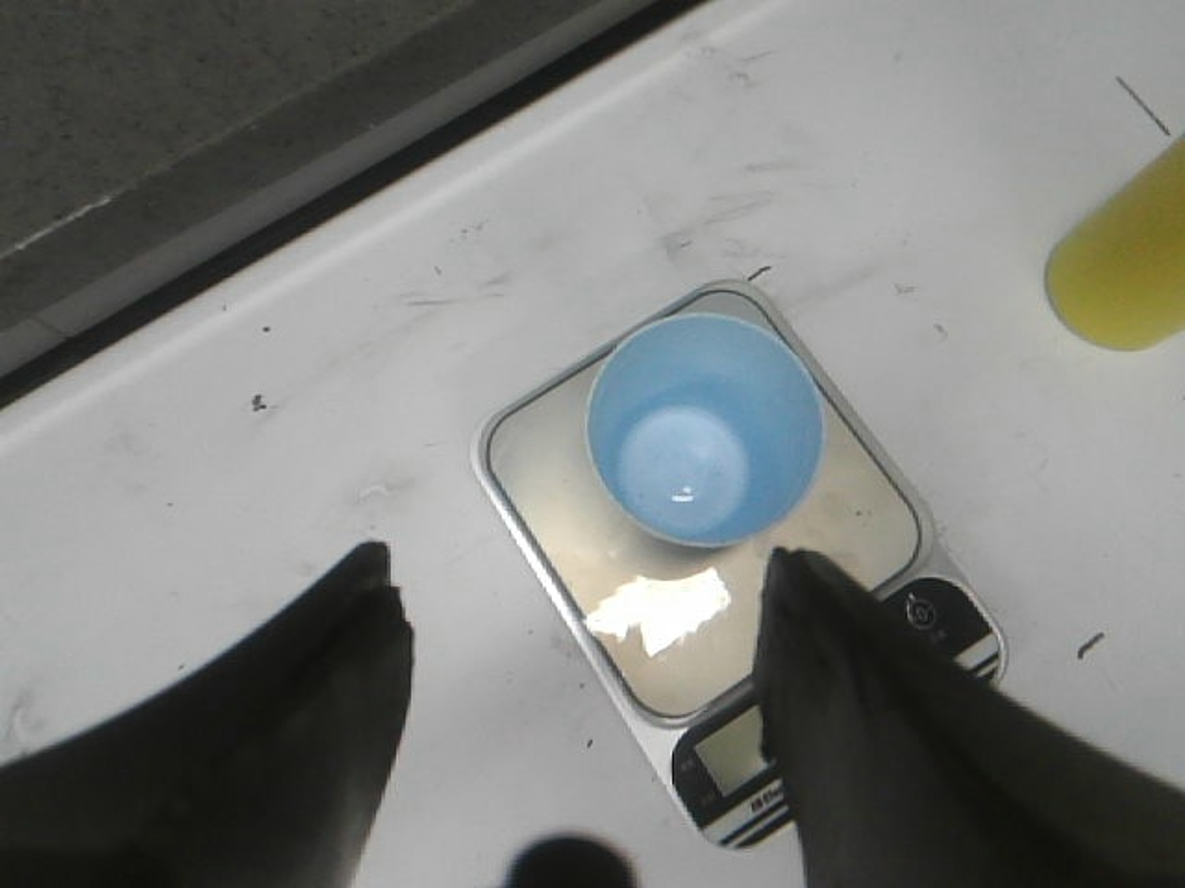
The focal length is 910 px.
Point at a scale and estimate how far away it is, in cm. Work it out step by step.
Location: (663, 615)
Opposite edges: (586, 654), (890, 463)
Span in the image = sqrt((890 - 586)^2 + (654 - 463)^2) = 359 px
True span ≈ 14.1 cm
Depth = focal length * true span / span in the image = 910 * 14.1 / 359 = 35.7 cm
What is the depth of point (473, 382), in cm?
41.1
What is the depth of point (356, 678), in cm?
9.7
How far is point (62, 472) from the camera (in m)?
0.401
